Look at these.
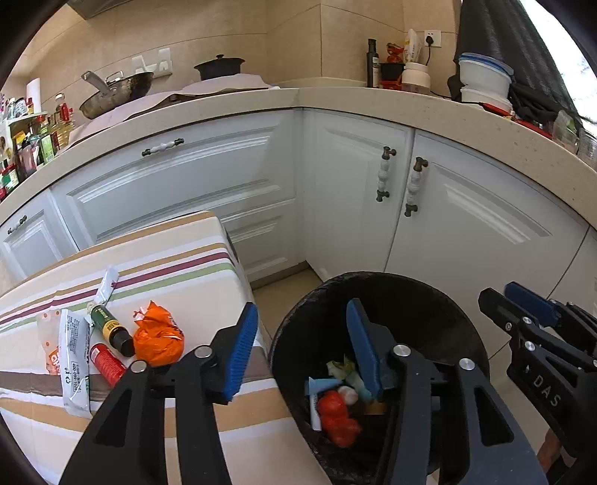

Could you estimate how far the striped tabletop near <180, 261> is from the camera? About 9.4 inches.
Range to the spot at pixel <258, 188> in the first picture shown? About 27.5 inches.
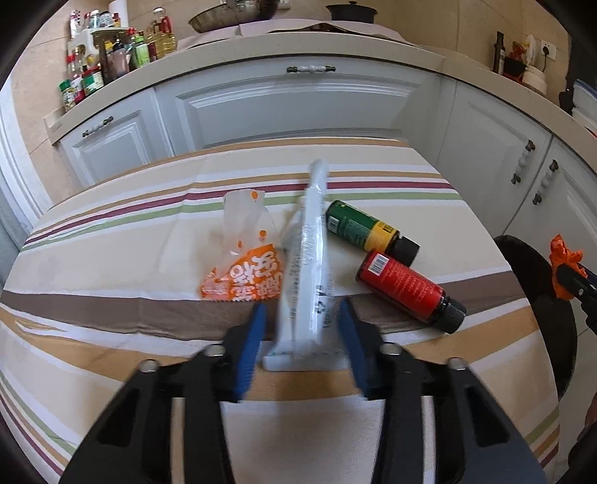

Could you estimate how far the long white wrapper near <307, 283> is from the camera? About 4.3 inches.
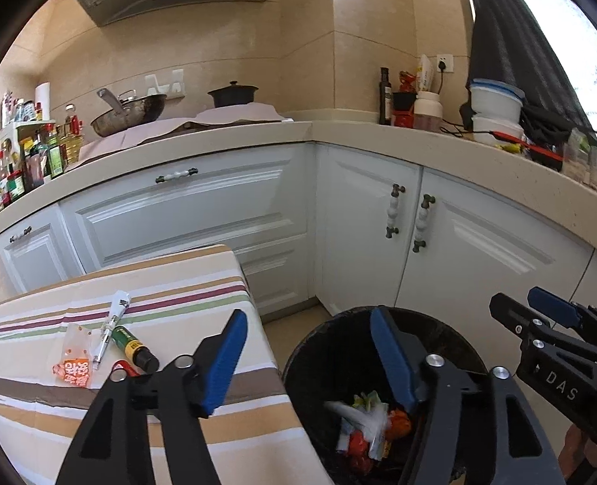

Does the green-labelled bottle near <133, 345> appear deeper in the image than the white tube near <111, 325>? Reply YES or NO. NO.
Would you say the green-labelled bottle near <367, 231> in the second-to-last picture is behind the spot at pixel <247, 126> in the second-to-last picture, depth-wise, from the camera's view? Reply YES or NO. NO.
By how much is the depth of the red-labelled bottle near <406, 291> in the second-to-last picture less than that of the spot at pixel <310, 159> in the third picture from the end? 22.2 inches.
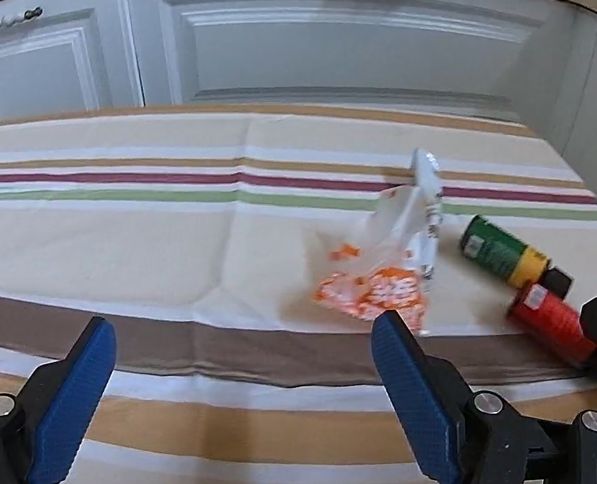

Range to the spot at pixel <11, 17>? About 17.3 inches.
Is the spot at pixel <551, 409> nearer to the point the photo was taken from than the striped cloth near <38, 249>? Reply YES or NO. YES.
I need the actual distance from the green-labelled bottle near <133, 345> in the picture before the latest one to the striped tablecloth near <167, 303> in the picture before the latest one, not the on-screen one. About 3.4 inches.
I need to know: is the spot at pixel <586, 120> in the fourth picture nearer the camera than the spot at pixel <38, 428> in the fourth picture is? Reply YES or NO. NO.
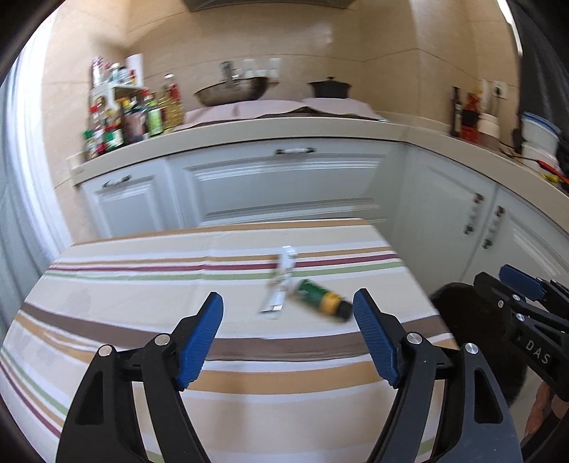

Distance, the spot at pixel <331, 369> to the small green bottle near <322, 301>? About 2.9 inches.
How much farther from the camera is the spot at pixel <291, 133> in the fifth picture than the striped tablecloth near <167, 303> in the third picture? 12.4 inches.
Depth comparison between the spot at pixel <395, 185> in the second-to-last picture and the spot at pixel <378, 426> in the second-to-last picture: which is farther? The spot at pixel <395, 185> in the second-to-last picture.
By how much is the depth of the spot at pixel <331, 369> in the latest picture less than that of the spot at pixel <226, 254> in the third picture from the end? 7.5 inches.
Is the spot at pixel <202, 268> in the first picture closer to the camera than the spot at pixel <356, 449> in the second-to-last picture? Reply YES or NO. NO.
